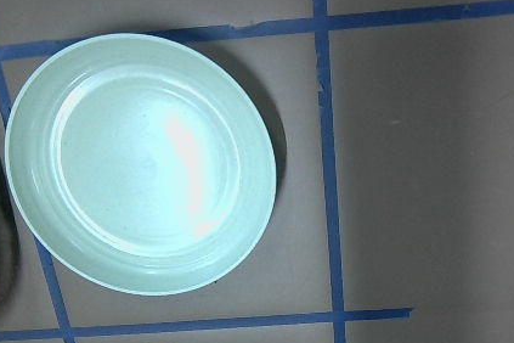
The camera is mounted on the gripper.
Input: i wonder if the plate at (140, 155) is wider than 30 cm
Output: No.
Input: What's the camera's distance to the plate at (140, 155)?
Output: About 42.4 cm.
